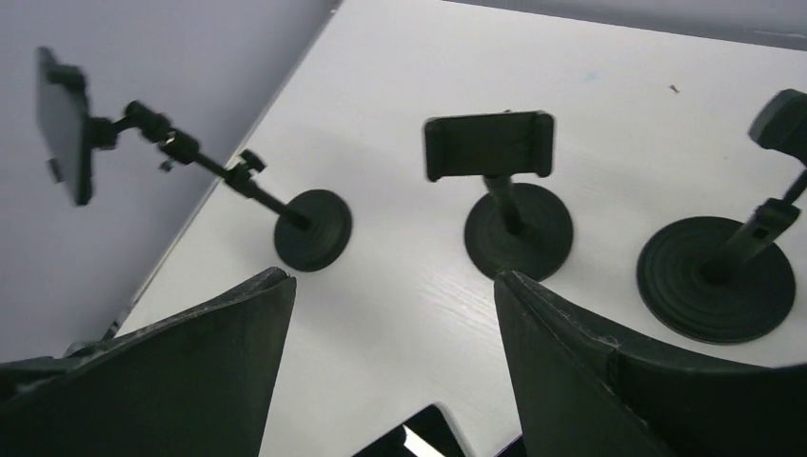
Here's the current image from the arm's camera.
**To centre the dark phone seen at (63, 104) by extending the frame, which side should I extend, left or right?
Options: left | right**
left

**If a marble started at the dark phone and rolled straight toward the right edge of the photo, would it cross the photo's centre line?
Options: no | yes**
yes

